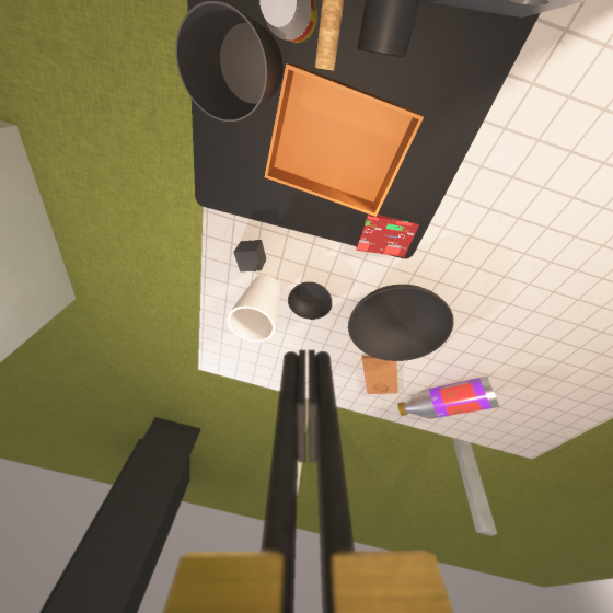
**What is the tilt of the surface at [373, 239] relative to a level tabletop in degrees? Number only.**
11

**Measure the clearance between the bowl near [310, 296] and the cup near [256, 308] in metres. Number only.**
0.016

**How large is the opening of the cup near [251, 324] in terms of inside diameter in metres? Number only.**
0.072

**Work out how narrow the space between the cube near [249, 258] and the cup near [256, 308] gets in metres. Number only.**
0.027

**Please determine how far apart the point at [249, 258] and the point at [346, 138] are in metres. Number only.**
0.227

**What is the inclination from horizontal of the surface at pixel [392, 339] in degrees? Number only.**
41

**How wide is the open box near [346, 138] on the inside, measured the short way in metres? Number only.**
0.114

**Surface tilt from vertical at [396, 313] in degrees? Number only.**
90

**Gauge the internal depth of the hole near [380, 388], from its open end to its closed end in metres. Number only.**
0.007

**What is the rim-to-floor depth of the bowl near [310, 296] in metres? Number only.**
0.027

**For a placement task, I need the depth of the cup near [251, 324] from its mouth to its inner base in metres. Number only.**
0.104

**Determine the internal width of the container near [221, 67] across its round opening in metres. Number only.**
0.084

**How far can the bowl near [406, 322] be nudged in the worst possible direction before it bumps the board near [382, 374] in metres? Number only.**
0.050

